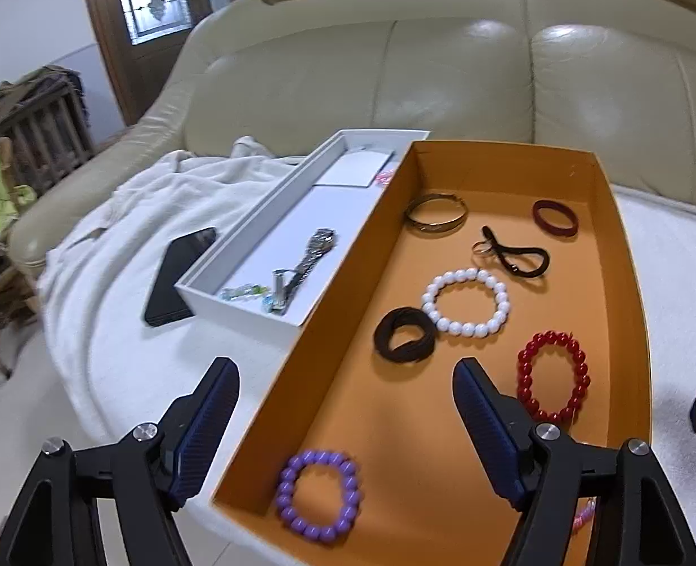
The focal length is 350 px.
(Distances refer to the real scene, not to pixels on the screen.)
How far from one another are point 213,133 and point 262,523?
0.696 metres

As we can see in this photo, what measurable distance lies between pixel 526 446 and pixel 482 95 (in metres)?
0.491

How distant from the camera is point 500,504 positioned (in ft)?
0.492

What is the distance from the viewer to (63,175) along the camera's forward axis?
51.15 inches

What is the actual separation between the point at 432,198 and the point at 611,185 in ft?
0.863

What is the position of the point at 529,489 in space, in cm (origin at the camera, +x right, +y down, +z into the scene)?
(4.1, 4.7, 6.0)

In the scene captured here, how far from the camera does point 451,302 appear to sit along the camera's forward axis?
0.836 feet

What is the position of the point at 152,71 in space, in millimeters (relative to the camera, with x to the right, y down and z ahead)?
(-1617, -1739, 2121)

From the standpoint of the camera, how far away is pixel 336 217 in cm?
37.0

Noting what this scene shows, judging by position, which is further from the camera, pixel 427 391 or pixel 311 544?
pixel 427 391

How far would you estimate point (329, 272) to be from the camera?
1.011 ft

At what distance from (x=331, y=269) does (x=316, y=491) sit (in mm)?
189

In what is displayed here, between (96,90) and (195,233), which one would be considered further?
(96,90)

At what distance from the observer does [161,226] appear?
43.3 centimetres

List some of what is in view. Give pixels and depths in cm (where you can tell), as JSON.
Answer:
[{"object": "cream sofa", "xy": [456, 76], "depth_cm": 42.8}, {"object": "black hair tie", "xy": [402, 335]}, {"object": "metal watch", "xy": [312, 252], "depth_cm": 32.5}]

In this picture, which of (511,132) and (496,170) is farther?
(511,132)

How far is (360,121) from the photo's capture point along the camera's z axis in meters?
0.487

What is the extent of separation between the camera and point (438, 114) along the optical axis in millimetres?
442
